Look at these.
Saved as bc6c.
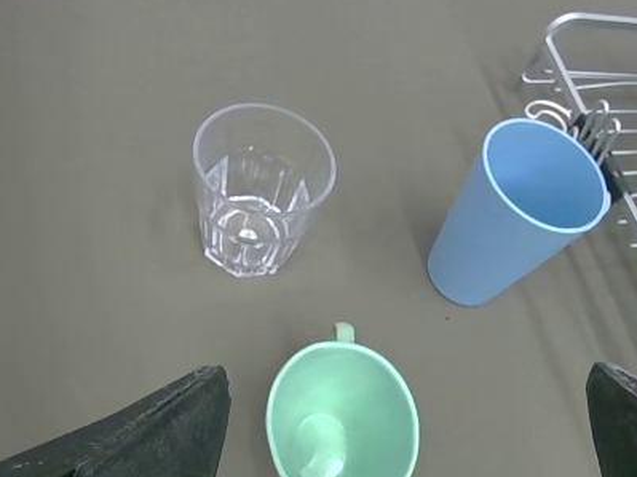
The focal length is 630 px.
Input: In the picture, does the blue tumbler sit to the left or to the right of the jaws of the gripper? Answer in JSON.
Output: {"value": "right"}
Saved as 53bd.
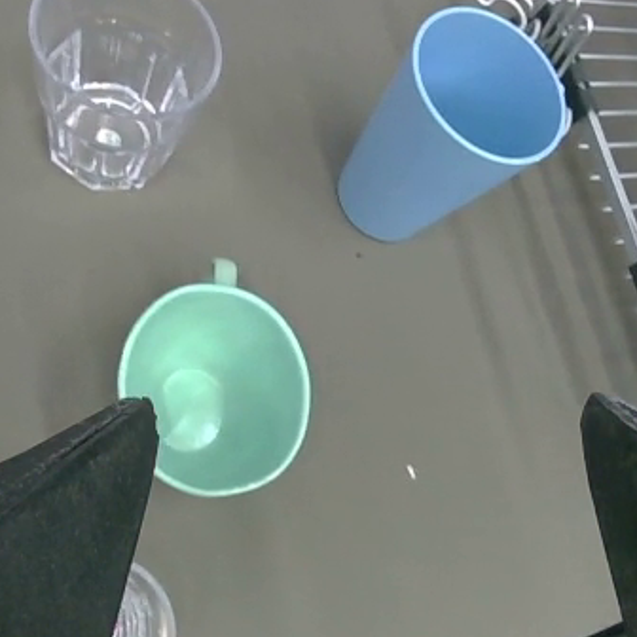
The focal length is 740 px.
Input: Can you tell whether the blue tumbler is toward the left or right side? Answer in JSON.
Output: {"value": "right"}
